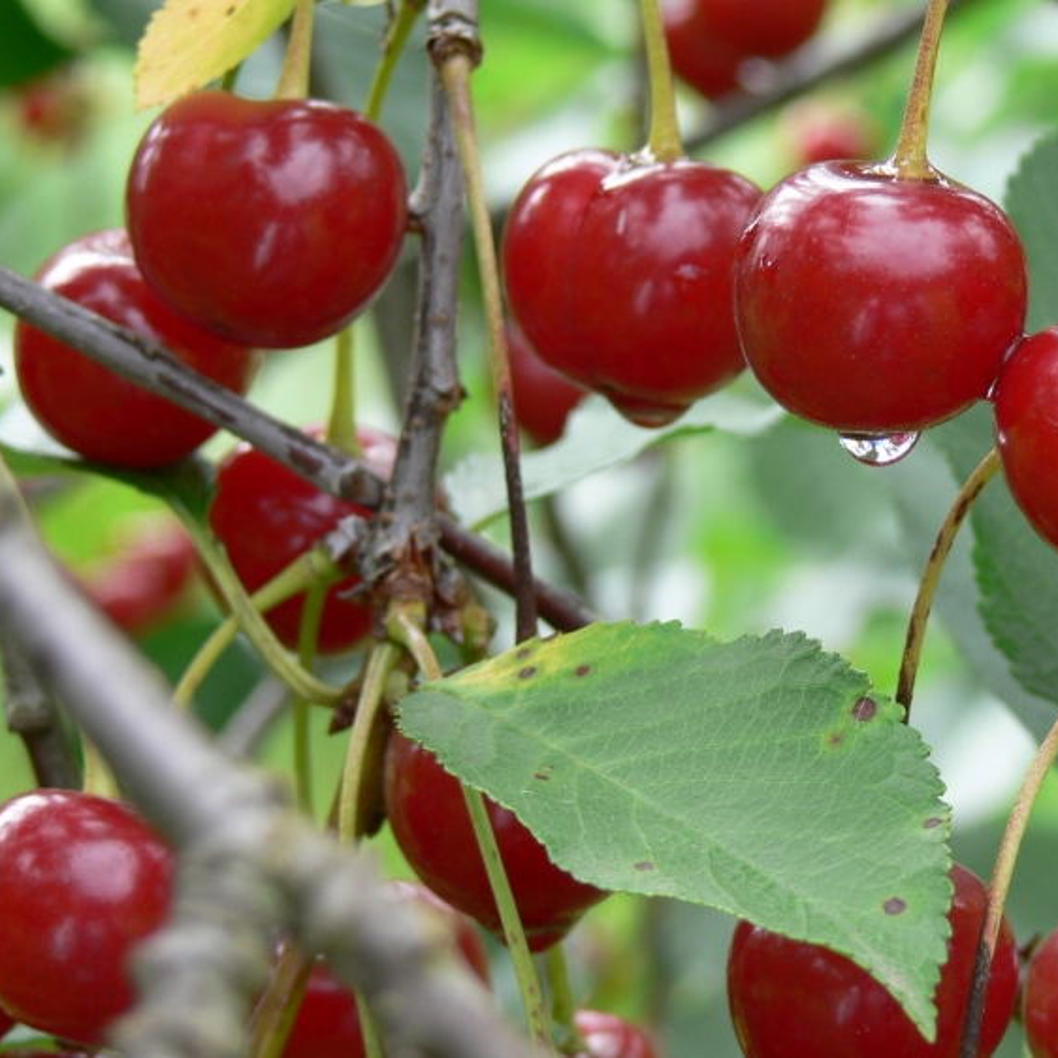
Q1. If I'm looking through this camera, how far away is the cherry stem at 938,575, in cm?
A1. 20.6

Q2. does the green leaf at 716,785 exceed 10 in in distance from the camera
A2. no

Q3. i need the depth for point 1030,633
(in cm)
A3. 25.0

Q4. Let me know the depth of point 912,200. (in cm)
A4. 19.9

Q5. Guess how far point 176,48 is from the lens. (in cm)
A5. 22.7

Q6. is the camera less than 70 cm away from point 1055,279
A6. yes

